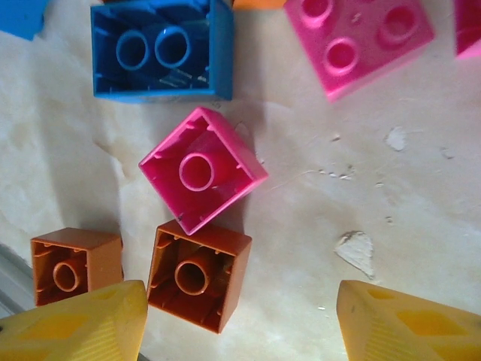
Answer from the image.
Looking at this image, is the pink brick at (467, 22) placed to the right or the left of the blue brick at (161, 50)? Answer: right
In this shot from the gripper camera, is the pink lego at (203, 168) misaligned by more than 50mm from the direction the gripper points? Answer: nope
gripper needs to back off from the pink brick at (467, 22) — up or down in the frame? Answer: down
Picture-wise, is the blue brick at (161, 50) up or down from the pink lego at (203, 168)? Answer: up
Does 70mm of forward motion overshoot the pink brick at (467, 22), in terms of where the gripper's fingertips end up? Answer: yep
